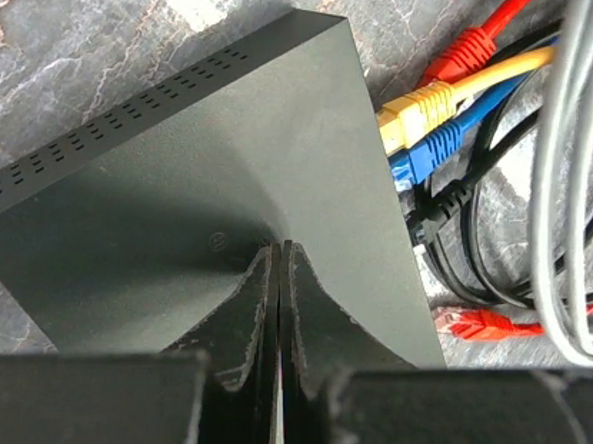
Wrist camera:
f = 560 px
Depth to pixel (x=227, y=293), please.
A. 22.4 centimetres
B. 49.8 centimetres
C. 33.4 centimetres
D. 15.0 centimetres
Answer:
D. 15.0 centimetres
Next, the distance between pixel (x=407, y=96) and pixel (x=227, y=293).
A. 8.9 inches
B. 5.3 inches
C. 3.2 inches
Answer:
C. 3.2 inches
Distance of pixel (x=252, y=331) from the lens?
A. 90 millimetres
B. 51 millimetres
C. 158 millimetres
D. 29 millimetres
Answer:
A. 90 millimetres
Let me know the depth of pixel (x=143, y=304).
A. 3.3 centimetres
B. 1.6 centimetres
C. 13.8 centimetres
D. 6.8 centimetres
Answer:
C. 13.8 centimetres
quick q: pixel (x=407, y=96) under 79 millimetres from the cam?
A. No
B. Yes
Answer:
A. No
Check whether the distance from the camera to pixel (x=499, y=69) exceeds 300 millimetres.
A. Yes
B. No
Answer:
B. No
